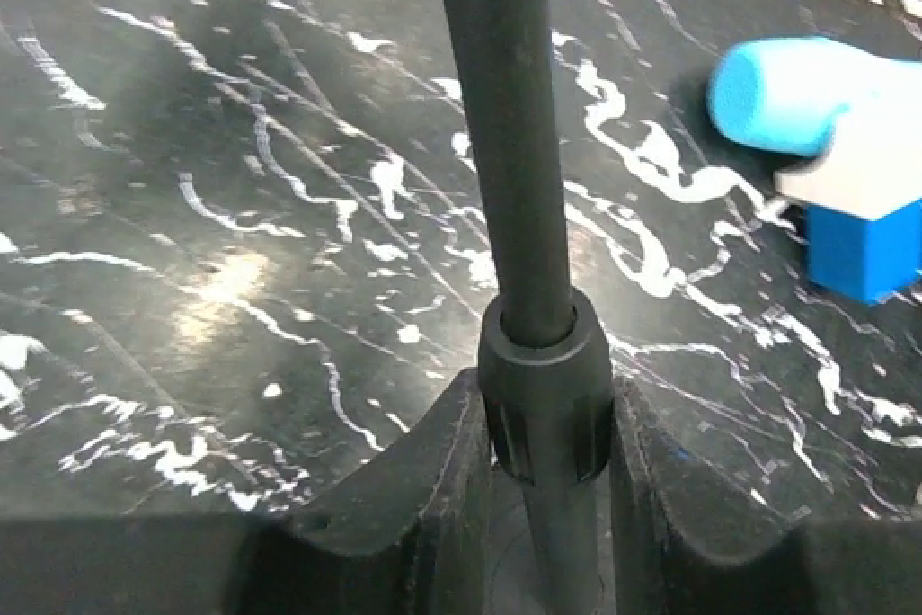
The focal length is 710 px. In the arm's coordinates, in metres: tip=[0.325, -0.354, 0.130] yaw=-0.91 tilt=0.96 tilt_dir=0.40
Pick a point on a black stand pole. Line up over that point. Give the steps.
Black stand pole: at (543, 355)
Going straight down, the gripper lands at: (551, 392)
Error right in the image ≈ -0.013 m
Error up in the image ≈ 0.009 m
Image right, in the arm's axes = (cos(yaw), sin(yaw)) = (cos(-0.91), sin(-0.91)) = (0.614, -0.790)
Image up, in the arm's axes = (-sin(yaw), cos(yaw)) = (0.790, 0.614)
Move = error right · image right + error up · image up = -0.013 · (0.614, -0.790) + 0.009 · (0.790, 0.614) = (-0.001, 0.016) m
Target = tip + move = (0.325, -0.354) + (-0.001, 0.016) = (0.324, -0.338) m
Distance to move = √((-0.001)² + 0.016²) = 0.016 m
Lined up before moving (within 0.02 m)? 0.016 < 0.02, so yes
